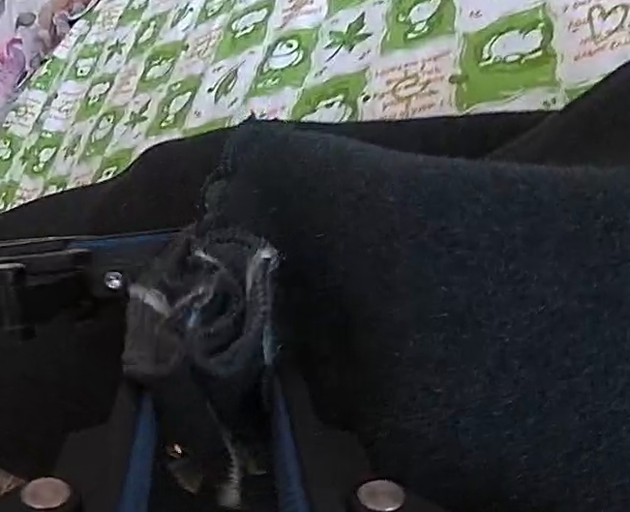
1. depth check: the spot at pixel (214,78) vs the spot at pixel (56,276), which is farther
the spot at pixel (214,78)
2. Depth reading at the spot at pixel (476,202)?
Its depth is about 4.3 inches.
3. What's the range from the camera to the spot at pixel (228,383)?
Estimated at 4.3 inches.
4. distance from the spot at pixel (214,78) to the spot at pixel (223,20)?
About 2.3 inches, straight-line.
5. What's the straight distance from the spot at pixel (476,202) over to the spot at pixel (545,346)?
Estimated: 1.2 inches.
